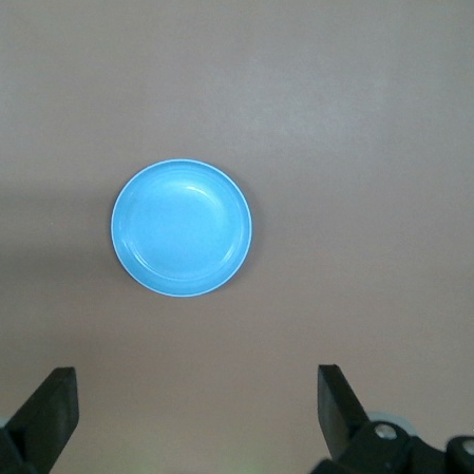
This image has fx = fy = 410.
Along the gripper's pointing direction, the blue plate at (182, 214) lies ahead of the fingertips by 429 millimetres.
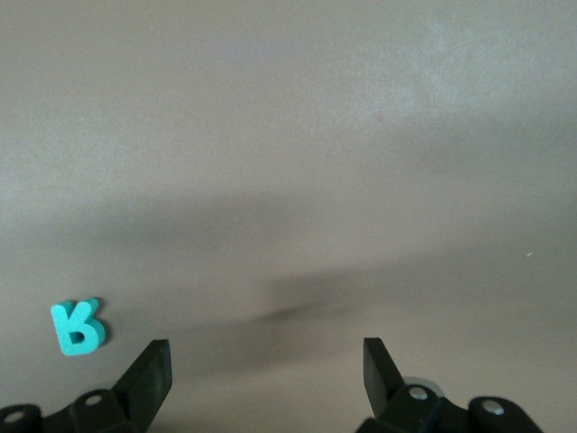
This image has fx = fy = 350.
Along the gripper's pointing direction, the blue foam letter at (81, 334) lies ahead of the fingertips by 56 millimetres.
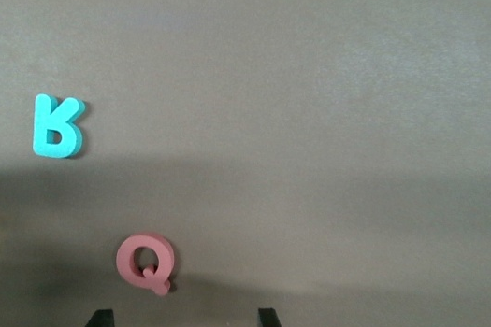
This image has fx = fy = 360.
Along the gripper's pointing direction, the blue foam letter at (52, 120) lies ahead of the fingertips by 45 millimetres.
